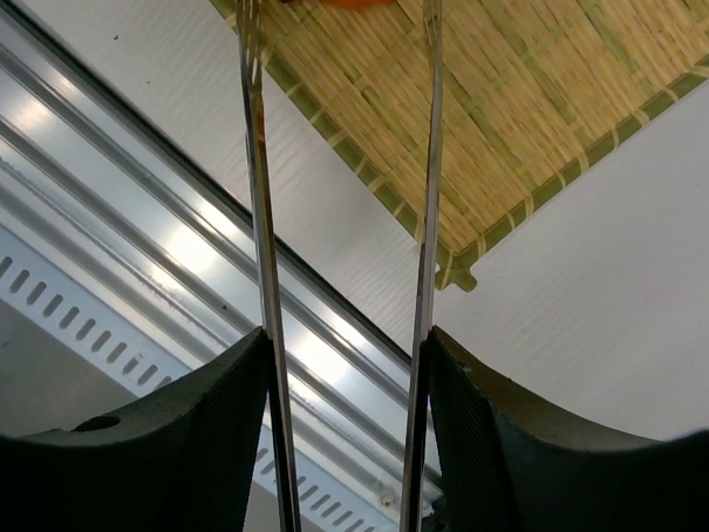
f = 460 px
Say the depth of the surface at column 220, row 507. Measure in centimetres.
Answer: Depth: 9.4 cm.
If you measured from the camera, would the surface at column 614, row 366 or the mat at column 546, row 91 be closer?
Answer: The mat at column 546, row 91 is the nearer one.
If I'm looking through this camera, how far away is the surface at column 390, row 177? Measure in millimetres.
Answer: The camera is 233 mm from the surface at column 390, row 177.
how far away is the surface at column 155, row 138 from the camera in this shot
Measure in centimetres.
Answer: The depth is 23.7 cm.
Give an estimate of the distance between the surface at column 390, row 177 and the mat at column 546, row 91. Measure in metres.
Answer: I get 0.086 m.
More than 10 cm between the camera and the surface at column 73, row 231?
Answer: yes
